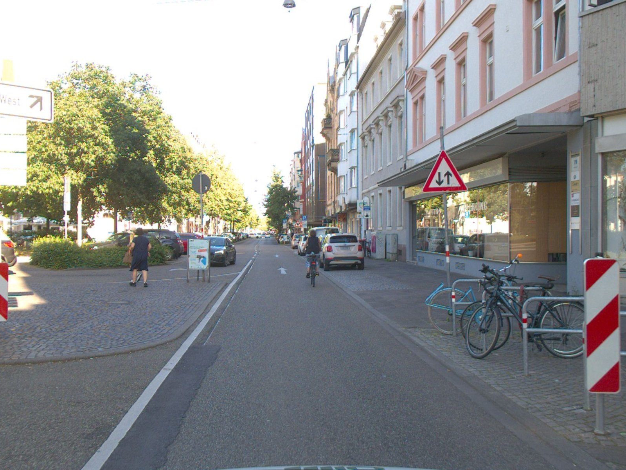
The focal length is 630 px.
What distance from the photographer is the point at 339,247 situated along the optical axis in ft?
90.3

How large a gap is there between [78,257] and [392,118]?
1836 centimetres

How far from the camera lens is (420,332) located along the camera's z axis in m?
10.5

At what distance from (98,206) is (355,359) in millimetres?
30364

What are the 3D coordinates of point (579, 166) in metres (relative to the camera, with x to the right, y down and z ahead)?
(5.86, -1.44, 13.98)

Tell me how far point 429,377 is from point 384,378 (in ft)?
1.80

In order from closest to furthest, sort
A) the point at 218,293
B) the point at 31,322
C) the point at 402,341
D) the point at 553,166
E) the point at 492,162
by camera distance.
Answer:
the point at 402,341
the point at 31,322
the point at 218,293
the point at 553,166
the point at 492,162

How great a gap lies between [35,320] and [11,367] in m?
3.47

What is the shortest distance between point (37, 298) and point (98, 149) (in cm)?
1744

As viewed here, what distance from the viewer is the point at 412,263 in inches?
1183

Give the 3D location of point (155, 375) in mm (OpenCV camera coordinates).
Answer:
(-1737, 1473, 6934)

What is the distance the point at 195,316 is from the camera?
38.8ft

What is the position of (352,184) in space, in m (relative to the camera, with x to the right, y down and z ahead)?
(3.12, -3.83, 50.24)

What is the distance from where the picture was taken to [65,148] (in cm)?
2926

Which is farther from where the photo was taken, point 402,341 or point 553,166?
point 553,166

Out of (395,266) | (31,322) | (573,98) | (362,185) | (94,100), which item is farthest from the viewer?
(362,185)

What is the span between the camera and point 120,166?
1270 inches

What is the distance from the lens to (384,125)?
125 ft

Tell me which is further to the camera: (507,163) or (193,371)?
(507,163)

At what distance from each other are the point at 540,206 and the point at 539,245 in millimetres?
1182

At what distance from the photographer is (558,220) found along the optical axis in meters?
17.8

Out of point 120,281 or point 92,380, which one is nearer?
point 92,380

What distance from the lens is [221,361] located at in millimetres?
7813
